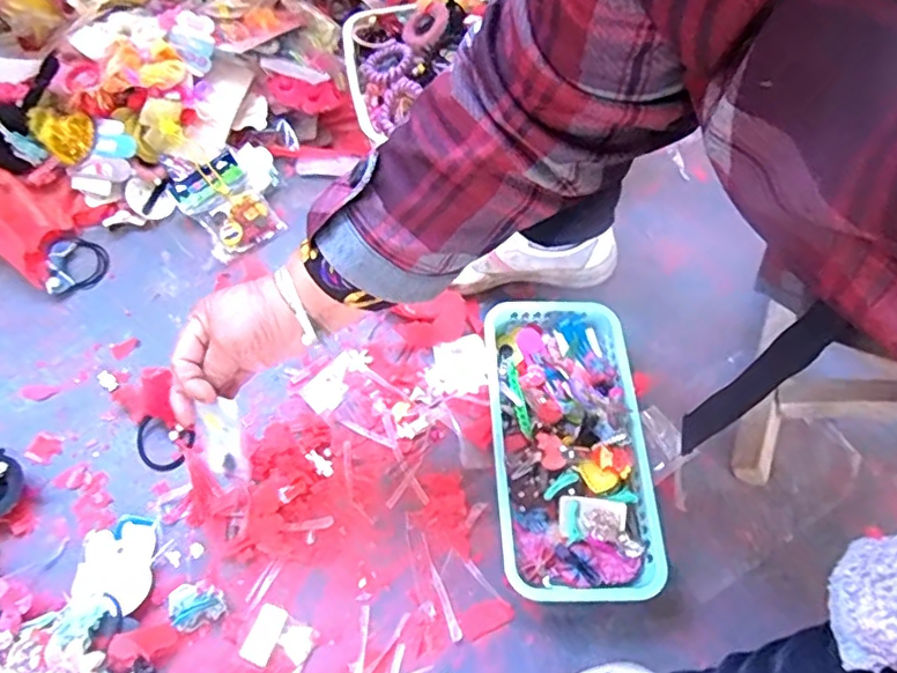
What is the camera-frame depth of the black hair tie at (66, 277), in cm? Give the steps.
Edges: (45, 261), (110, 261)
Actual size across the view ≈ 6.7 cm
Apparent size = 110 − 45 = 65 px
Focal length ≈ 650 px
Distance from the camera = focal length × actual size ÷ apparent size = 650 × 6.7 ÷ 65 = 67.0 cm
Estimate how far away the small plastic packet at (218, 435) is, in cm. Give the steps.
Edges: (219, 397), (235, 482)
Actual size across the view ≈ 6.3 cm
Apparent size = √((235 − 219)² + (482 − 397)²) = 86 px
Distance from the camera = focal length × actual size ÷ apparent size = 650 × 6.3 ÷ 86 = 47.6 cm
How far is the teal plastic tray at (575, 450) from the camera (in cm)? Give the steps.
Edges: (560, 301), (589, 602)
Actual size across the view ≈ 26.9 cm
Apparent size = √((589 − 560)² + (602 − 301)²) = 302 px
Distance from the camera = focal length × actual size ÷ apparent size = 650 × 26.9 ÷ 302 = 57.9 cm
